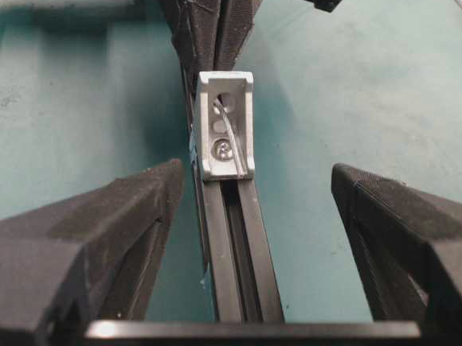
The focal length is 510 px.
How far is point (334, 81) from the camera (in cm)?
28.8
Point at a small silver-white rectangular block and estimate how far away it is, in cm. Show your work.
Location: (231, 87)
Edge pixels: (222, 71), (224, 179)
Size in the image = √((224 - 222)² + (179 - 71)²) = 108 px
True size ≈ 3.8 cm
Depth = focal length × true size / size in the image = 510 × 3.8 / 108 = 17.9 cm
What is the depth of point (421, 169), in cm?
25.1
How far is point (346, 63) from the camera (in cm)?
30.1
